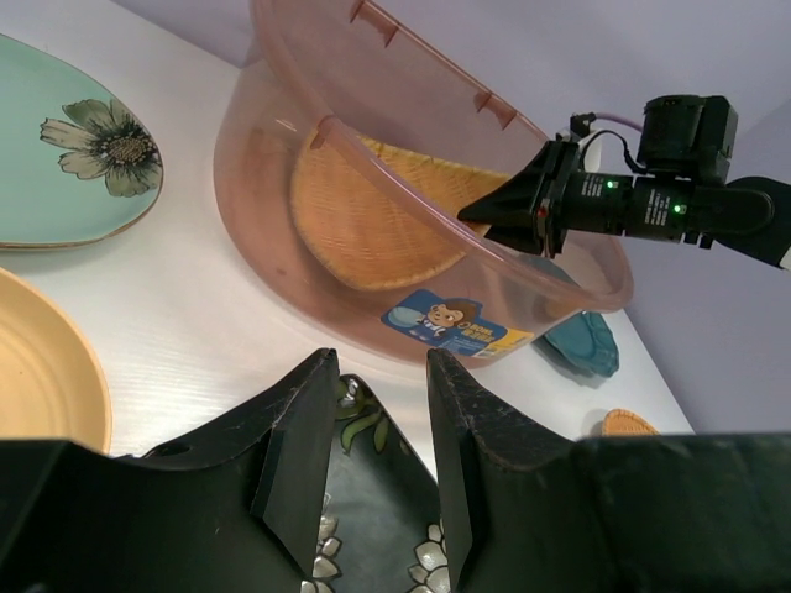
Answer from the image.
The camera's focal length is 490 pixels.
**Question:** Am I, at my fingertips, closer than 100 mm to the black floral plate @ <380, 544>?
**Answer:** no

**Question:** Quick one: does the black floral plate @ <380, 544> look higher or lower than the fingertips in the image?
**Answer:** lower

